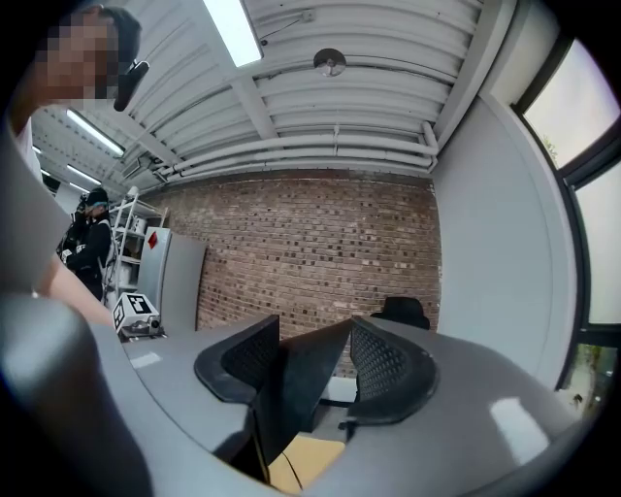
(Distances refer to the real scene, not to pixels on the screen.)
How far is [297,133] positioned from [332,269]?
163.9 cm

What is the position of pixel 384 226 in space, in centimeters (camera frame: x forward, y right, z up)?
(136.9, 72.1, 19.3)

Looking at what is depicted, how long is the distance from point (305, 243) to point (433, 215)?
1434mm

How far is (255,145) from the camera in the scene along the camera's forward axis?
4.256 feet

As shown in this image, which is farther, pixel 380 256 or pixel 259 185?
pixel 259 185

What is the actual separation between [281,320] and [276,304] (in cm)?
17.3

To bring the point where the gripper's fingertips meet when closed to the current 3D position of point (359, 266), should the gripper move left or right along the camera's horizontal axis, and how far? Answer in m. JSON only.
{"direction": "right", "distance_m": 0.446}

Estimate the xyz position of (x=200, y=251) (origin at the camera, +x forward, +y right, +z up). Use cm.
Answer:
(150.9, -135.5, -7.3)

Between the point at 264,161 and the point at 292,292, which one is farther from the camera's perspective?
the point at 264,161

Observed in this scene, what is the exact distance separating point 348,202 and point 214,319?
2.035 metres

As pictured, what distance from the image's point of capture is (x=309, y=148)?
138.4 cm

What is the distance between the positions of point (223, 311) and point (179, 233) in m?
1.445

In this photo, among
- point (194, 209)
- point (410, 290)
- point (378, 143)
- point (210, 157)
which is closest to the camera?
point (378, 143)

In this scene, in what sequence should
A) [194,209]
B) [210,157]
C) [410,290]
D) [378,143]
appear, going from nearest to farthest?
[378,143]
[410,290]
[210,157]
[194,209]

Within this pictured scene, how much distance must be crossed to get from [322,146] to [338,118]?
1.223 feet

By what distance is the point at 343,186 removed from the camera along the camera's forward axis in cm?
152.8

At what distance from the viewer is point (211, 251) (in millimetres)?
1618

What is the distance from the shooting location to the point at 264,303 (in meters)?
1.394

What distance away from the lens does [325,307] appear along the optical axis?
1298mm

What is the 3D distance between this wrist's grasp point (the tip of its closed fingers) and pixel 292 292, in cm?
134.3

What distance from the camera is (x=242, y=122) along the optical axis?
1351 millimetres

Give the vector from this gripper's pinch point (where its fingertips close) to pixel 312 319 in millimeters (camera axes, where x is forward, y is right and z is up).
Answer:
(1183, 9, -645)

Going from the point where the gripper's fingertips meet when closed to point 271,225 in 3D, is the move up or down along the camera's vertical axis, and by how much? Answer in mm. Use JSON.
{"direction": "up", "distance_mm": 275}

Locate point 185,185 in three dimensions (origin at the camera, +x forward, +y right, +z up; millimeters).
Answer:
(1997, -2245, 1063)

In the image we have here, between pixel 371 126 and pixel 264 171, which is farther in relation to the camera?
pixel 264 171

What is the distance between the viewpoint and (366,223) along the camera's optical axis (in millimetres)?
1403

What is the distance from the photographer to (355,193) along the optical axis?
1489 millimetres
